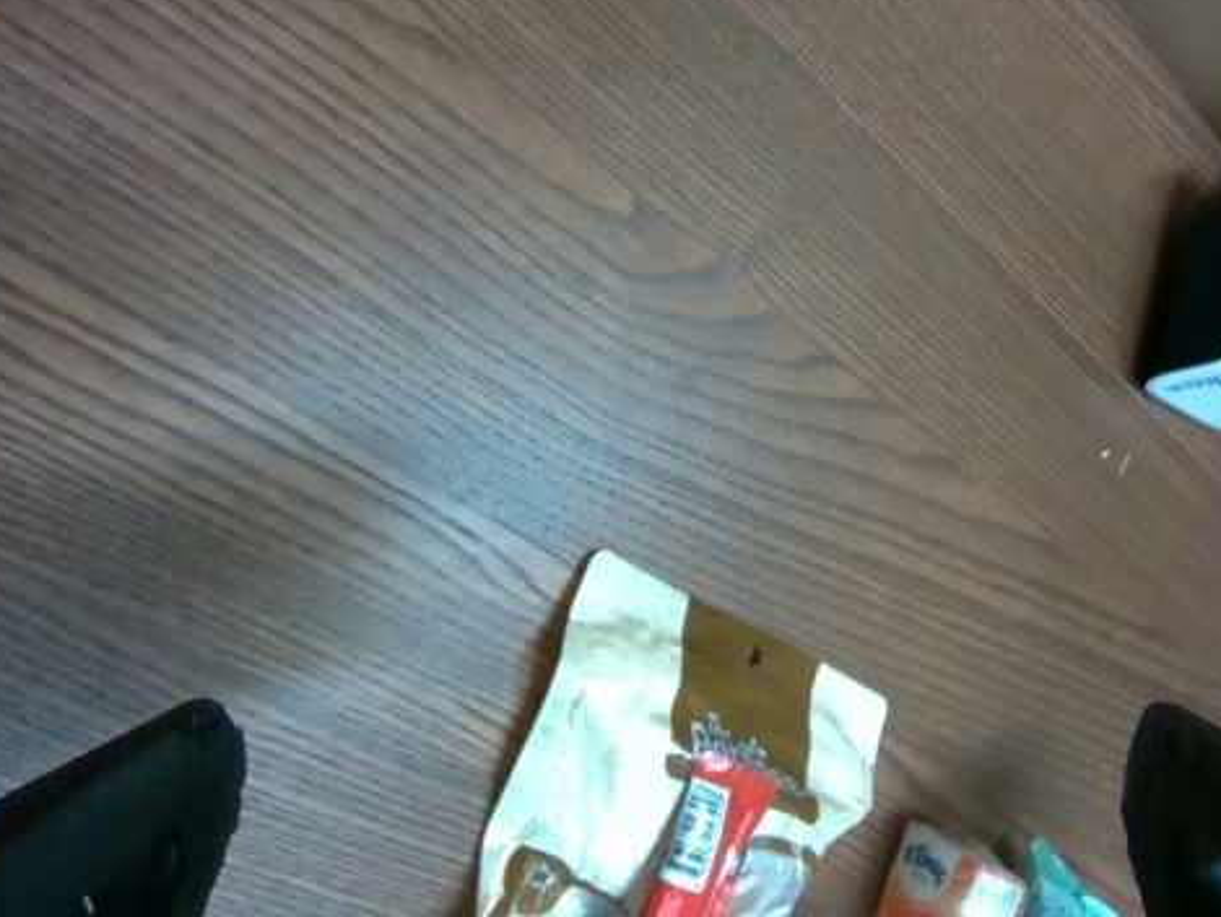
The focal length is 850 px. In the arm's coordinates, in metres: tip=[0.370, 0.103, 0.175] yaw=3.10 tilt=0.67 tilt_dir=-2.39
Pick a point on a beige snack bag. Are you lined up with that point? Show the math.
Beige snack bag: pixel (679, 684)
Going straight down, the gripper lands at: (377, 557)
Gap right in the picture: about 0.095 m
Gap up in the picture: about -0.046 m
Picture right, in the arm's axes = (cos(yaw), sin(yaw)) = (cos(3.10), sin(3.10)) = (-0.999, 0.042)
Picture up, in the arm's axes = (-sin(yaw), cos(yaw)) = (-0.042, -0.999)
Move = gap right * picture right + gap up * picture up = 0.095 * (-0.999, 0.042) + (-0.046) * (-0.042, -0.999) = (-0.093, 0.050) m
Target = tip + move = (0.370, 0.103) + (-0.093, 0.050) = (0.277, 0.153) m
Length of the move = sqrt((-0.093)^2 + 0.050^2) = 0.106 m
Lined up (within 0.02 m)? 0.106 >= 0.02, so no
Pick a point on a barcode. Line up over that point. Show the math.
Barcode: pixel (689, 861)
Going straight down, the gripper lands at: (377, 557)
Gap right in the picture: about 0.089 m
Gap up in the picture: about -0.098 m
Picture right, in the arm's axes = (cos(yaw), sin(yaw)) = (cos(3.10), sin(3.10)) = (-0.999, 0.042)
Picture up, in the arm's axes = (-sin(yaw), cos(yaw)) = (-0.042, -0.999)
Move = gap right * picture right + gap up * picture up = 0.089 * (-0.999, 0.042) + (-0.098) * (-0.042, -0.999) = (-0.085, 0.102) m
Target = tip + move = (0.370, 0.103) + (-0.085, 0.102) = (0.285, 0.205) m
Length of the move = sqrt((-0.085)^2 + 0.102^2) = 0.133 m
Lined up already (within 0.02 m)? 0.133 >= 0.02, so no
